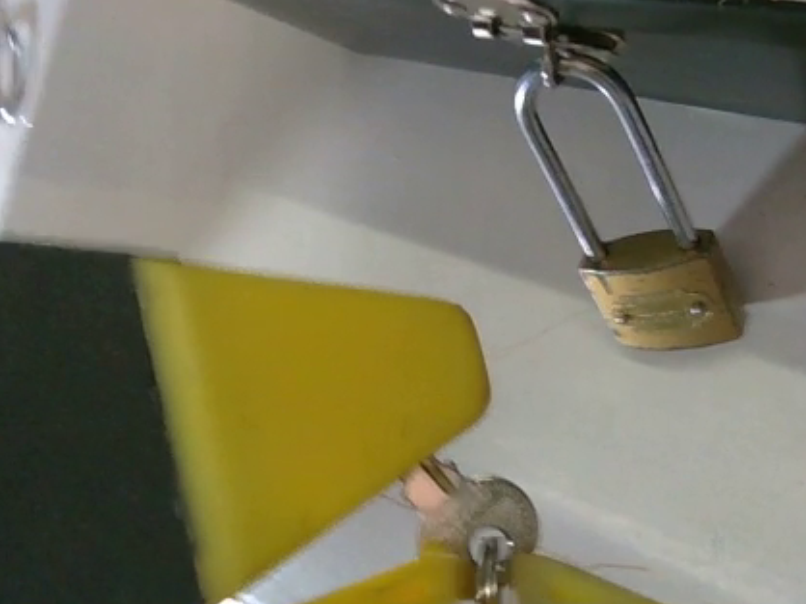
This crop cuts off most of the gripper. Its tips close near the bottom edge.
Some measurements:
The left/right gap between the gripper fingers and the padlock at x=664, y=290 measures 4 cm right.
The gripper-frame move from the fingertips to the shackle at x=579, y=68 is 2 cm right, 5 cm up and 7 cm forward.
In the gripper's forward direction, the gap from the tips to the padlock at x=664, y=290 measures 8 cm.
